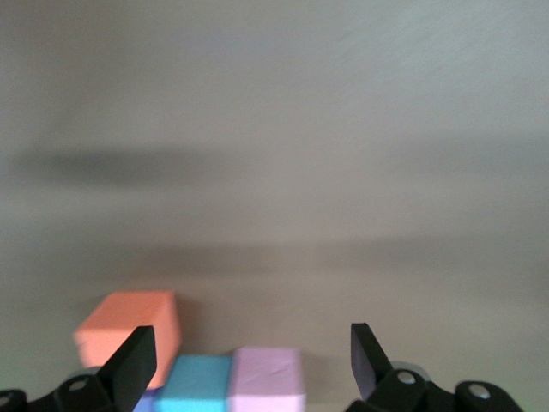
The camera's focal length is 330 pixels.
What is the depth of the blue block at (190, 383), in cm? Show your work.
Real span ≈ 5.9 cm
Edges: (165, 383), (228, 383)
Apparent span = 228 - 165 = 63 px
Distance = focal length · real span / apparent span = 330 · 5.9 / 63 = 30.9 cm
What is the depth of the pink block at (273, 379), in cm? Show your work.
Real span ≈ 6.5 cm
Edges: (231, 379), (302, 379)
Apparent span = 302 - 231 = 71 px
Distance = focal length · real span / apparent span = 330 · 6.5 / 71 = 30.2 cm
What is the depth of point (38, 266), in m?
0.317
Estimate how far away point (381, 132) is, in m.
0.274
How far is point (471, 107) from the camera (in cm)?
26.7
